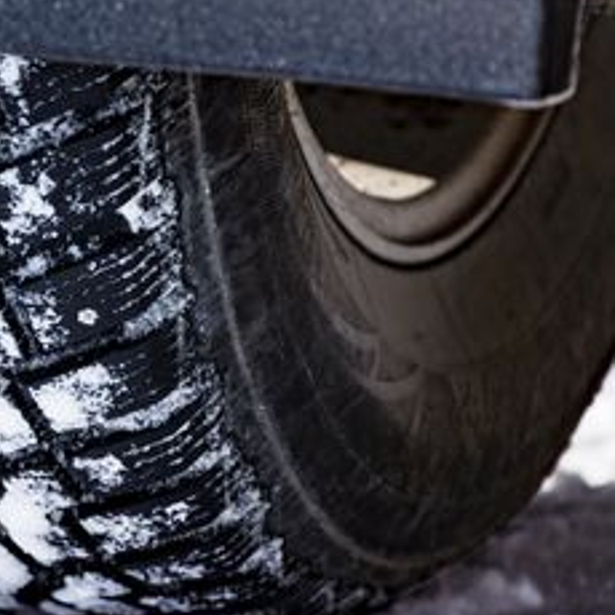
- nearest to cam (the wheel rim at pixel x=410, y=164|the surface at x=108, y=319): The surface at x=108, y=319.
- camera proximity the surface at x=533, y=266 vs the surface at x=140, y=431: The surface at x=140, y=431.
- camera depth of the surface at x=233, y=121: 36.8 inches.
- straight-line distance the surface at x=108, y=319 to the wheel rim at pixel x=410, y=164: 11.5 inches.
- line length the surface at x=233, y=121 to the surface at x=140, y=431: 3.6 inches.
